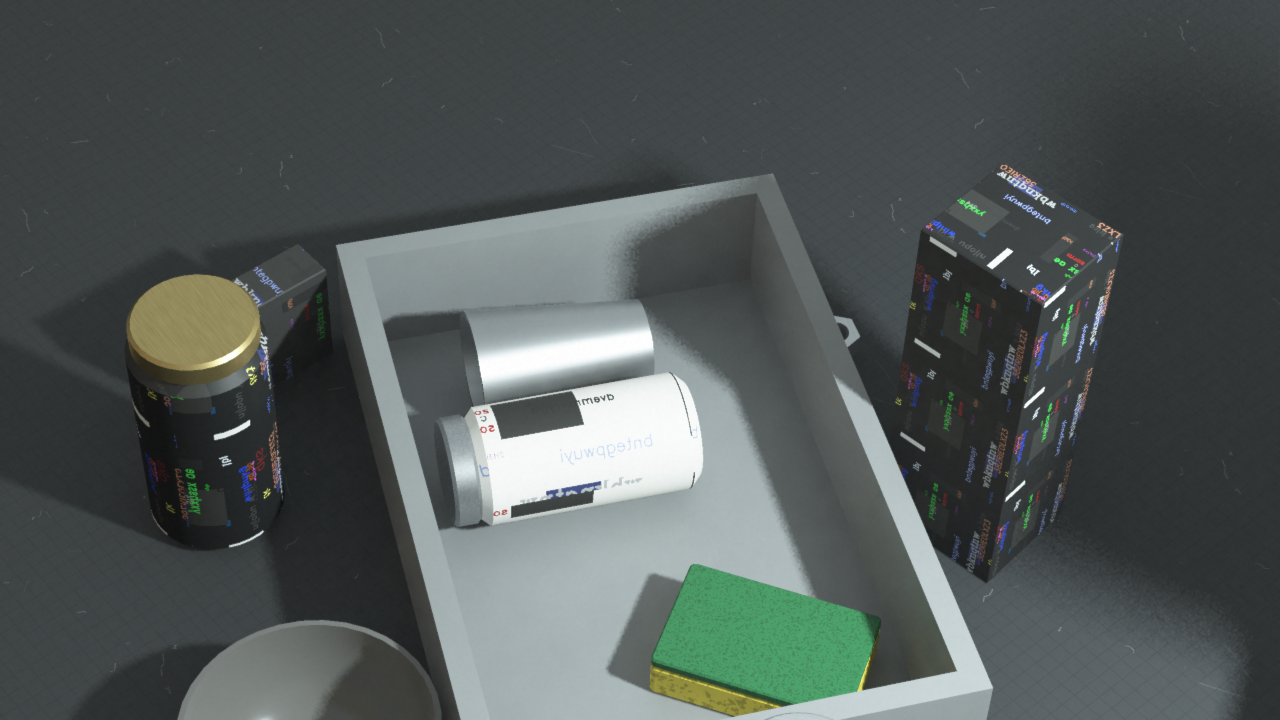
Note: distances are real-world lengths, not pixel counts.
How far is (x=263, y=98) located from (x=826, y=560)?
19.94 inches

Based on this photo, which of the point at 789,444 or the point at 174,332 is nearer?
the point at 174,332

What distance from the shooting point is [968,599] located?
4.779ft

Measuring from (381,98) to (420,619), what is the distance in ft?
1.421

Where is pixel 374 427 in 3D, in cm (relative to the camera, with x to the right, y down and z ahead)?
(-14.7, 3.7, 148.4)

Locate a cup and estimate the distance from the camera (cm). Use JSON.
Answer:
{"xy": [553, 348], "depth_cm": 149.1}

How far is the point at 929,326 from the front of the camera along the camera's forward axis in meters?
1.373

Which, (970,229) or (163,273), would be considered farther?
(163,273)

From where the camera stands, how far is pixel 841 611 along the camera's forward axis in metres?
1.409

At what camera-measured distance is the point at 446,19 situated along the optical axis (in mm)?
1773

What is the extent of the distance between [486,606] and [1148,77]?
60.9 cm

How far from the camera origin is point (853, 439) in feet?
4.746

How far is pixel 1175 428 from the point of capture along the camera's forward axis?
1.545 meters

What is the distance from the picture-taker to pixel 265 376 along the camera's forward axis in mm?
1396

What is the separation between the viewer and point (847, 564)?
4.813ft

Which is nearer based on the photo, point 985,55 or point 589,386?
point 589,386

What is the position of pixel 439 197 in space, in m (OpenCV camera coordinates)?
(-0.124, -0.101, 1.658)

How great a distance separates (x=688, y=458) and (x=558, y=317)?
0.377ft
